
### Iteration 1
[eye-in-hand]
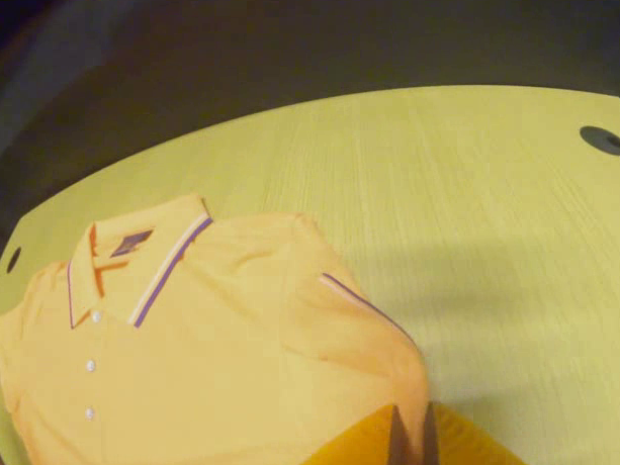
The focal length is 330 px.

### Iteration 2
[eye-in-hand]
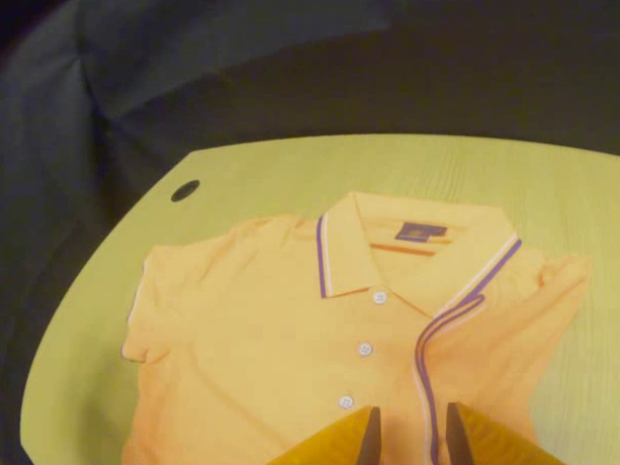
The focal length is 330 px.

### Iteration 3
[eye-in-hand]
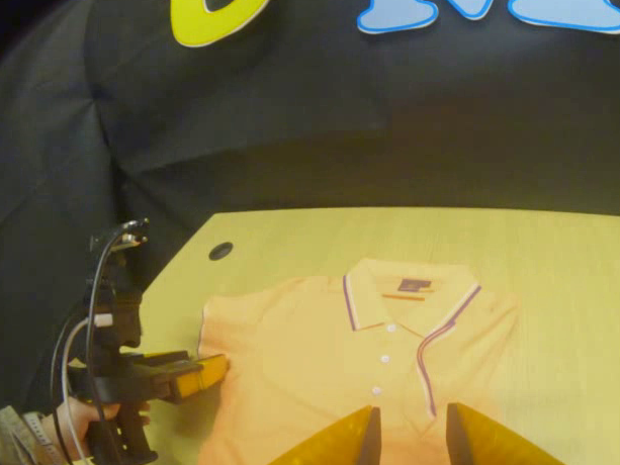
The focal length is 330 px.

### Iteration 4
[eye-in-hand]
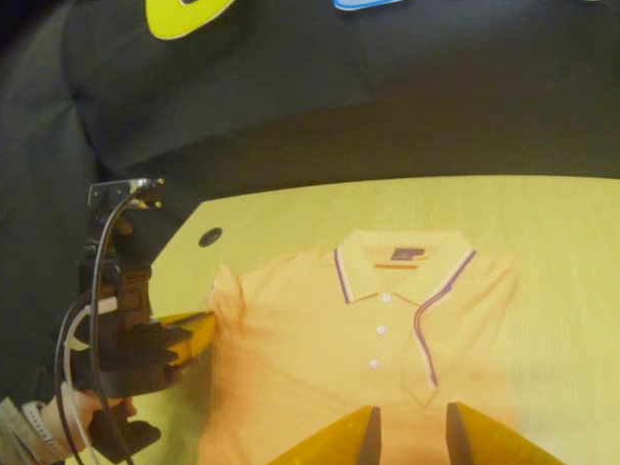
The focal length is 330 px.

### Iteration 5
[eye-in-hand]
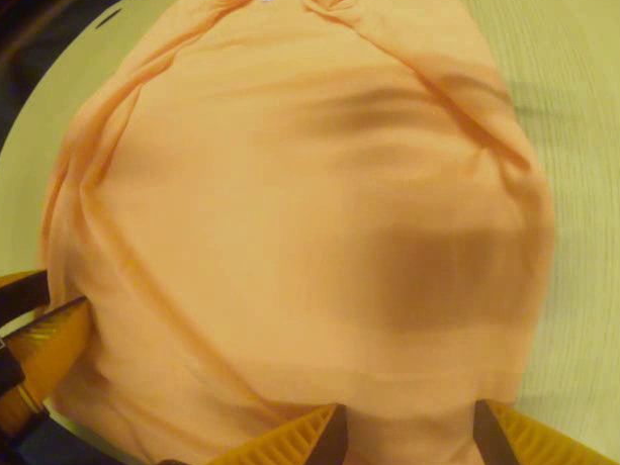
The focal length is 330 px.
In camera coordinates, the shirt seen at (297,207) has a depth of 13.4 cm.
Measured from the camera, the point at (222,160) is 14.7 cm away.
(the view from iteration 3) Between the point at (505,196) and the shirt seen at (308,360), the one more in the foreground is the shirt seen at (308,360).
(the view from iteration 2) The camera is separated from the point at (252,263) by 30.6 cm.
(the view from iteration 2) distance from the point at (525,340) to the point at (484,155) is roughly 29.1 cm
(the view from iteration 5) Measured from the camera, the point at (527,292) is 10.4 cm away.
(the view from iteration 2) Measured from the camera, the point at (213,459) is 16.9 cm away.
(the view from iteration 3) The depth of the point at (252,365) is 36.5 cm.
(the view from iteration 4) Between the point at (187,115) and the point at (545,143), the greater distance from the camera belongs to the point at (187,115).
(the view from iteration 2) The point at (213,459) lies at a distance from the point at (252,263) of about 19.6 cm.
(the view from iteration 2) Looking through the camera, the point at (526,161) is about 32.3 cm away.
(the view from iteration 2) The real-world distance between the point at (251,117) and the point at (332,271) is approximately 41.1 cm.
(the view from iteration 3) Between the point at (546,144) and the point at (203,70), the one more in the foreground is the point at (546,144).
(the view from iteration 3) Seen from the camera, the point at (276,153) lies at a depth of 62.1 cm.
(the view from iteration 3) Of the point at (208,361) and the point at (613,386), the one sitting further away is the point at (208,361).
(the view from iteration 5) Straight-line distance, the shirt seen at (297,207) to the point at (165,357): 10.8 cm.
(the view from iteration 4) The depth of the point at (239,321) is 40.0 cm.
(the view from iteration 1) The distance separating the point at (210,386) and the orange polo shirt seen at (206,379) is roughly 0.6 cm.
